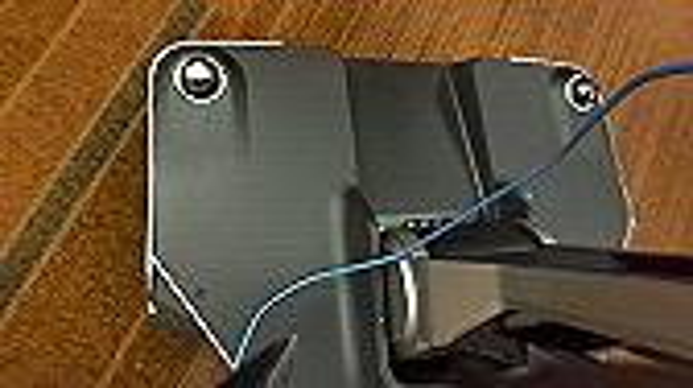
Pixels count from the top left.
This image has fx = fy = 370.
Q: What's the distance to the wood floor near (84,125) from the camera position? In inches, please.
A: 25.5
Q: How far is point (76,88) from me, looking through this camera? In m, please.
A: 0.643
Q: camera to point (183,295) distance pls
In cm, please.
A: 37.4
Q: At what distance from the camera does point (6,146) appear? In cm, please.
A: 59.7
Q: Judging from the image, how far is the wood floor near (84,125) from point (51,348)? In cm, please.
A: 37.3
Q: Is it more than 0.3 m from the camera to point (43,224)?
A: Yep
